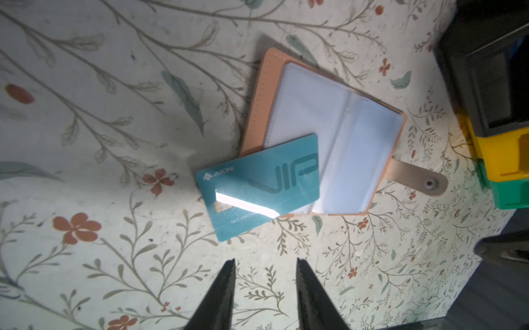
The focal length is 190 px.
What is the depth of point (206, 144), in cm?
11.3
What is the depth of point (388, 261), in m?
0.276
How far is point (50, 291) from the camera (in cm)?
10.4
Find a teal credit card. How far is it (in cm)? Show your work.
Position in the image: (254, 188)
Opposite edges: (206, 208), (318, 167)
Apparent span = √((318 − 206)² + (208 − 167)²) = 119 px
Real span ≈ 8.5 cm
Distance = focal length × real span / apparent span = 190 × 8.5 / 119 = 13.6 cm
